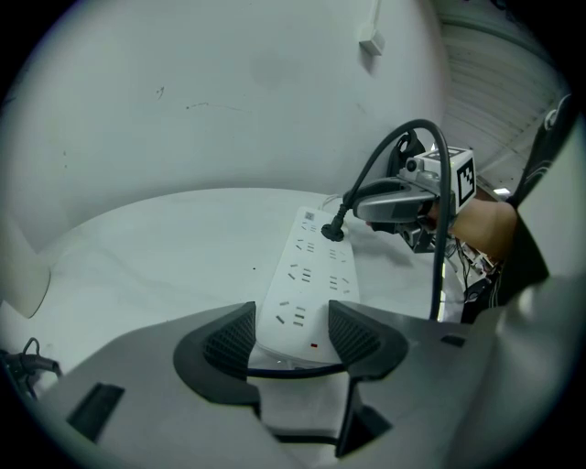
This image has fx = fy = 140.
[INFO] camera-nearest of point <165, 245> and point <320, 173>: Point <165, 245>
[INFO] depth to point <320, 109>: 32.2 cm
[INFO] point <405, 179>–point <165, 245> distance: 35.9 cm
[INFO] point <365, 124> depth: 44.0 cm
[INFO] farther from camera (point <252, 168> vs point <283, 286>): Point <252, 168>
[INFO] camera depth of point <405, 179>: 16.5 cm
